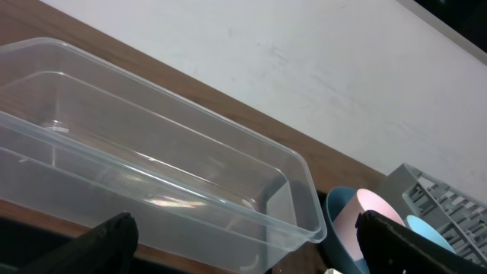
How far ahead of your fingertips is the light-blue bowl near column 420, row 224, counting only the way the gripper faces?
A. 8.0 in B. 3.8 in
A
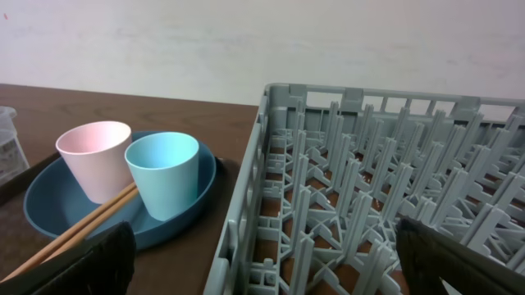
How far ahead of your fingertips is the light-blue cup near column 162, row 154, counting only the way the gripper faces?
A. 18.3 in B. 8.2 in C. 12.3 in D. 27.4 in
B
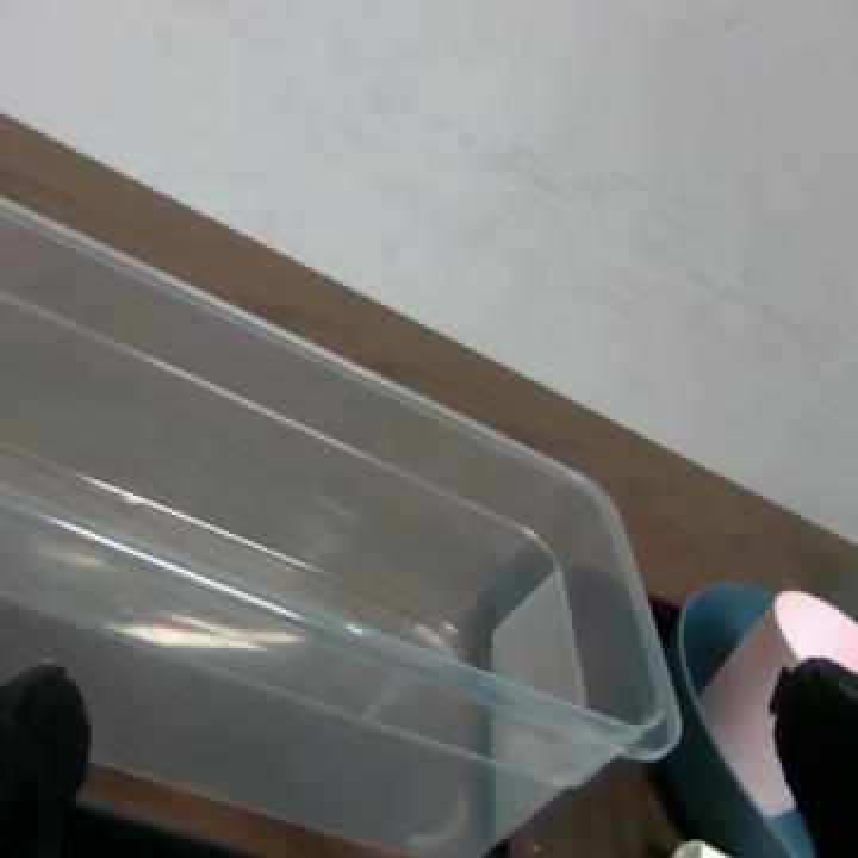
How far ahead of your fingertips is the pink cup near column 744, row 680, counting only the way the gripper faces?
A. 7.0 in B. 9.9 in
A
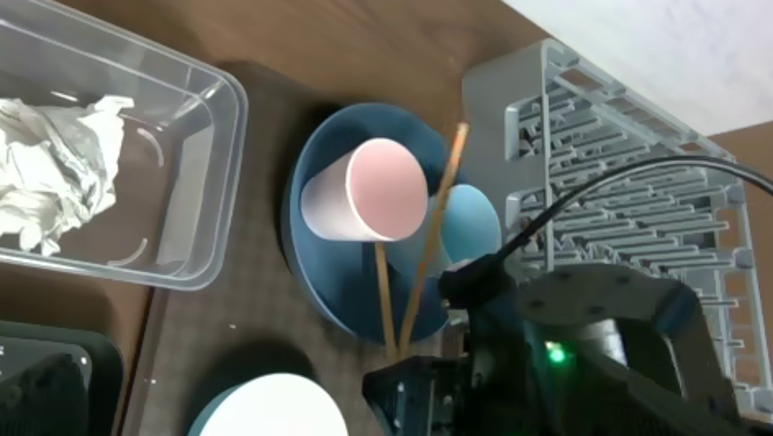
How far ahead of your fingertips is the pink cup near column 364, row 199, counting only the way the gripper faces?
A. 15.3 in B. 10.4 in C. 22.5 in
B
